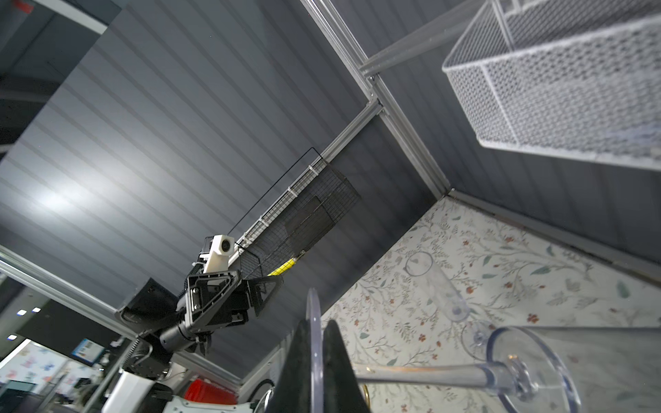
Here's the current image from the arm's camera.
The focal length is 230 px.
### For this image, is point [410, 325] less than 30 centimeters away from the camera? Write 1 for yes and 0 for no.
0

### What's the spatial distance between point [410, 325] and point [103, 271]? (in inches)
34.6 inches.

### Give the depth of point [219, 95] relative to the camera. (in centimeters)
61.6 centimeters.

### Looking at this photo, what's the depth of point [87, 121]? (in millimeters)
575 millimeters.

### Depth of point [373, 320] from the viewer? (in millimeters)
662 millimeters.

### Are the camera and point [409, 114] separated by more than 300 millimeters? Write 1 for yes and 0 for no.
1

